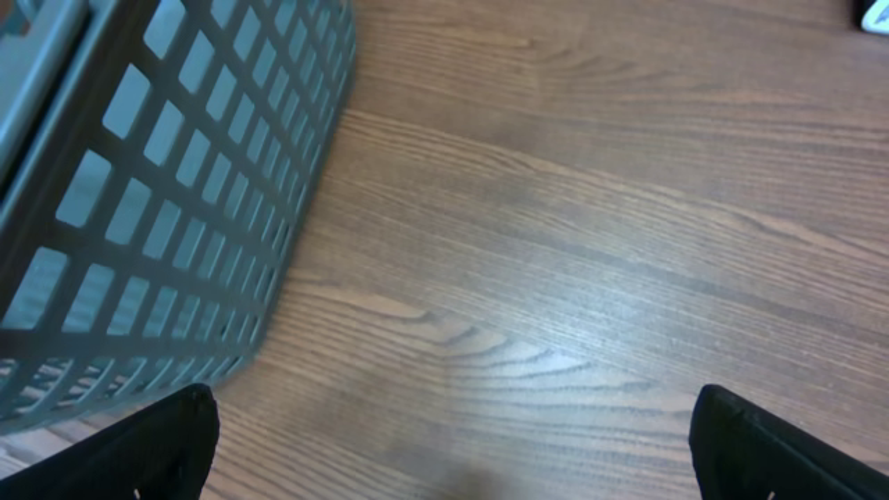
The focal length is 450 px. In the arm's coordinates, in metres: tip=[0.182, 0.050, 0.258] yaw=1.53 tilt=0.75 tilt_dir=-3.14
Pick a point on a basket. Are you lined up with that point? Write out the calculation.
Basket: pixel (171, 99)
Spot straight below the gripper: (458, 395)
Offset right in the image ≈ -0.116 m
Offset up in the image ≈ 0.117 m
Image right, in the arm's axes = (cos(yaw), sin(yaw)) = (cos(1.53), sin(1.53)) = (0.041, 0.999)
Image up, in the arm's axes = (-sin(yaw), cos(yaw)) = (-0.999, 0.041)
Move = offset right · image right + offset up · image up = -0.116 · (0.041, 0.999) + 0.117 · (-0.999, 0.041) = (-0.122, -0.111) m
New position = tip + move = (0.182, 0.050) + (-0.122, -0.111) = (0.060, -0.061) m
Distance to move = √((-0.122)² + (-0.111)²) = 0.165 m
Lined up (within 0.02 m)? 0.165 ≥ 0.02, so no
